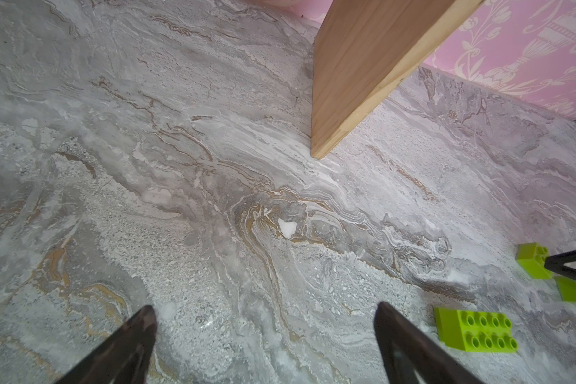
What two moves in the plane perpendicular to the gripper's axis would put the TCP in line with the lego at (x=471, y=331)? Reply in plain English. It's 19.3 centimetres right and 12.0 centimetres down.
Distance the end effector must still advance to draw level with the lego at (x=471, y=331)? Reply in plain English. 6.7 centimetres more.
